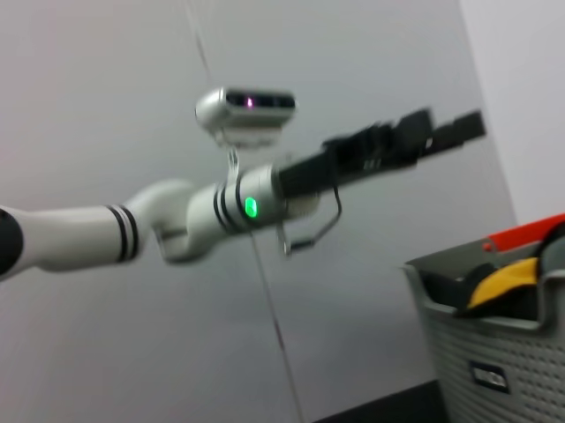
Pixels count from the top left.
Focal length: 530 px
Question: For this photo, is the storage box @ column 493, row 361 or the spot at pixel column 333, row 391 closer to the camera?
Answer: Going with the storage box @ column 493, row 361.

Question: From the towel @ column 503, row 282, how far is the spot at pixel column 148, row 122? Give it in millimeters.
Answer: The distance is about 486 mm.

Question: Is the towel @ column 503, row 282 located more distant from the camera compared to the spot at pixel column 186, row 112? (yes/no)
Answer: No.

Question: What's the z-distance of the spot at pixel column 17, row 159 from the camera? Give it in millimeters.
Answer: Looks like 668 mm.

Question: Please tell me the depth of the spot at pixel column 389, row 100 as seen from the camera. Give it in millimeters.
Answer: Approximately 781 mm.

